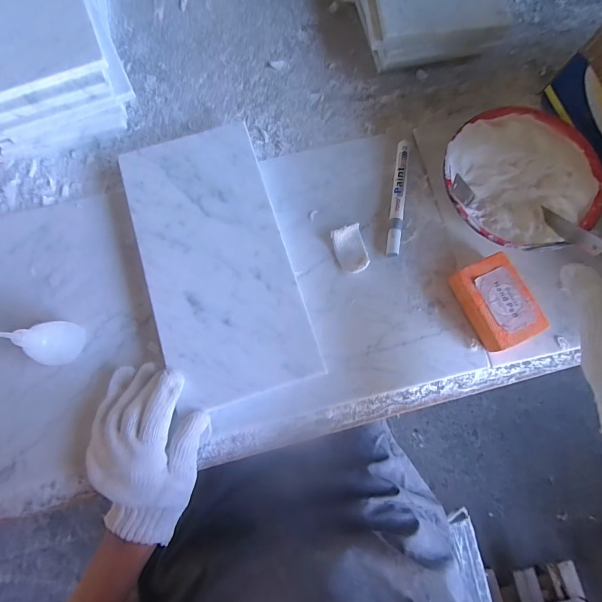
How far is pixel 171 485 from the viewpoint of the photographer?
12.67 inches

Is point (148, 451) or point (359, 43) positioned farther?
point (359, 43)

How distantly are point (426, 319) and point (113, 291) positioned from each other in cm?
35.4

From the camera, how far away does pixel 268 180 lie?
0.429m

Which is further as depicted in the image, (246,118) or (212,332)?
(246,118)

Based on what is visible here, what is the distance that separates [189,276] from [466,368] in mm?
315

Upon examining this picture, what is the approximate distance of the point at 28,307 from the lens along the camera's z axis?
39.9 cm

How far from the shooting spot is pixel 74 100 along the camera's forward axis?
41.5cm

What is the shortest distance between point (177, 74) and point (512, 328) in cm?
52.4

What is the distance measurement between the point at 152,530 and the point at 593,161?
1.903 feet

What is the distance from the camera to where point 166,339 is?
1.182 ft

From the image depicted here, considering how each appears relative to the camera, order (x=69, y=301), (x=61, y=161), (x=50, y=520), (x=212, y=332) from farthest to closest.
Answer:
(x=50, y=520) > (x=61, y=161) > (x=69, y=301) > (x=212, y=332)

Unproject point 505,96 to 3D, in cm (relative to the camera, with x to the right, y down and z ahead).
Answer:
(27.3, -27.3, 47.3)

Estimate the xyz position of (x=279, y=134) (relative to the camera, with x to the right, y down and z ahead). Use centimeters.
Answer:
(-2.8, -21.7, 45.9)

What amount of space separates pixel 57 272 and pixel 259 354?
25.8cm

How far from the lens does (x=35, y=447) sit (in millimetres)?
369

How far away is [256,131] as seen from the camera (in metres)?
0.461

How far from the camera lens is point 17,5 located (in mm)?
423

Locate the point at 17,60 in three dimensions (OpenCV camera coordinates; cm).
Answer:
(-32.7, -27.7, 40.8)

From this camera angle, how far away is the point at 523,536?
1.004m

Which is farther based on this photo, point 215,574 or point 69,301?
point 69,301

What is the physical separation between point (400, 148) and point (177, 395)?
1.229 ft

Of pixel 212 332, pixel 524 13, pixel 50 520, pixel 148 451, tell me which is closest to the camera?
pixel 148 451
